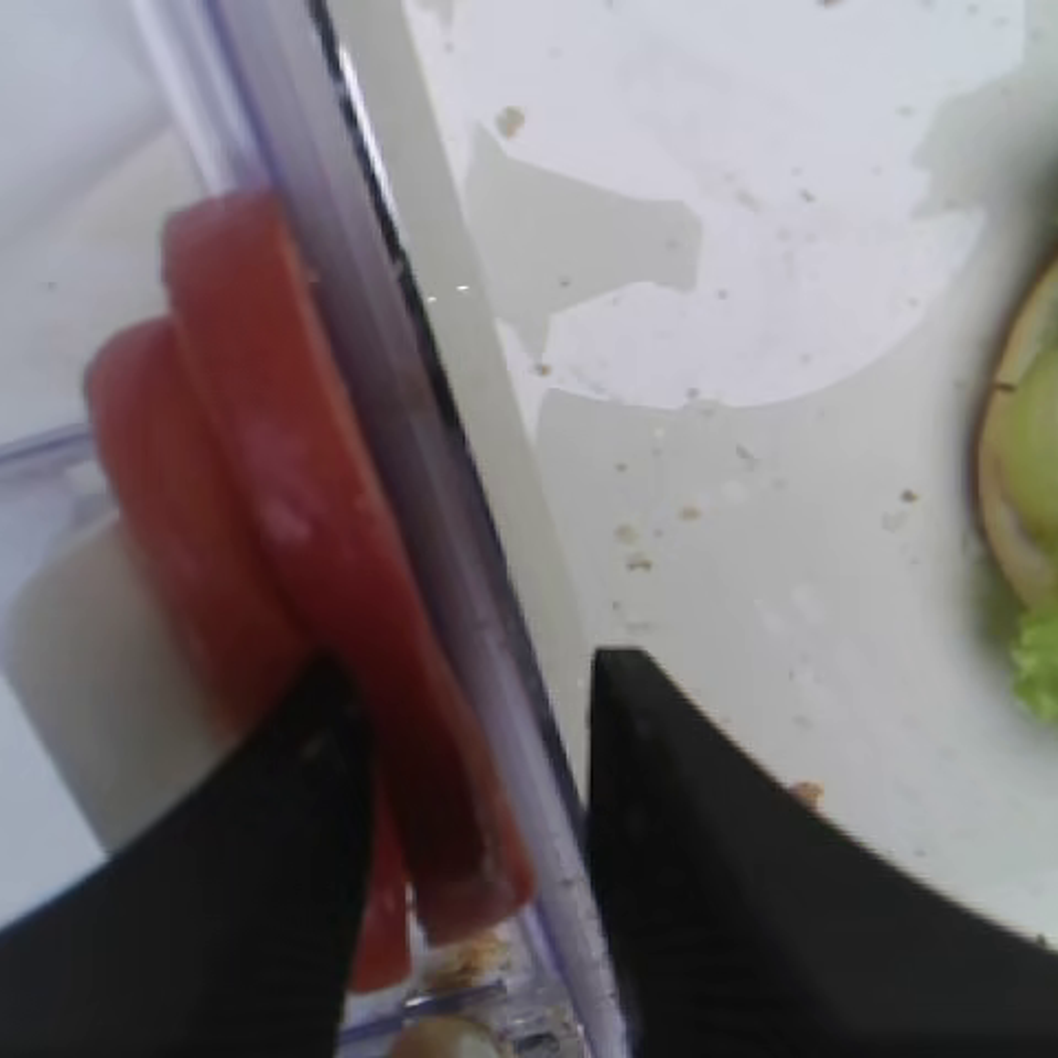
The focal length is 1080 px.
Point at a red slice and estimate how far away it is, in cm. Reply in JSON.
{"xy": [258, 362], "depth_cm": 10.2}
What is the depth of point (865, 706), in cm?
19.3
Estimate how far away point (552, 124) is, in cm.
14.5
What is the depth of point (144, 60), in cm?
13.9
